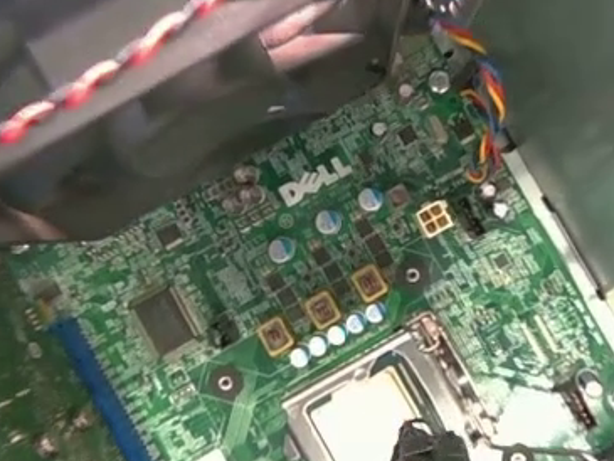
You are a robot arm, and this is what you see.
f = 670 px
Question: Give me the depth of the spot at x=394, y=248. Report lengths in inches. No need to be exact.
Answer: Its depth is about 9 inches.

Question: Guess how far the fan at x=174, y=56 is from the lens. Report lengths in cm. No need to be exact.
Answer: Maybe 10 centimeters.

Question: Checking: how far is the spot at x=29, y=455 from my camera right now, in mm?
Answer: About 191 millimeters.

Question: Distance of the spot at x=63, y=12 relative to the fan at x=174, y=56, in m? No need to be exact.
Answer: Around 0.02 meters.

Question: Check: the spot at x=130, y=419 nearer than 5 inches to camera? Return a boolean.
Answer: false

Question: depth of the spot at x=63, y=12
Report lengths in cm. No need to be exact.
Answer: Approximately 10 centimeters.

